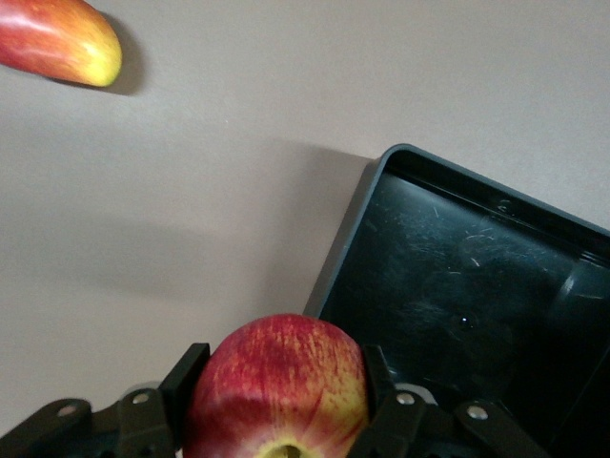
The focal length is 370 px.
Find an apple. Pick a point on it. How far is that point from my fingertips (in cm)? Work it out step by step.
Where the fingertips would meet: pixel (284, 372), depth ≈ 16.4 cm
Apple: pixel (278, 386), depth ≈ 11.3 cm
Ahead = object depth − fingertip depth = 11.3 − 16.4 = -5.1 cm
Right of the fingertips ≈ 0.1 cm
Down from the fingertips ≈ -1.5 cm
Straight-line distance = √(ahead² + right² + down²) = √((-5.1)² + 0.1² + (-1.5)²) = 5.3 cm
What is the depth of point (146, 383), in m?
0.37
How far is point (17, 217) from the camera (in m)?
0.34
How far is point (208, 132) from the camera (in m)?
0.33
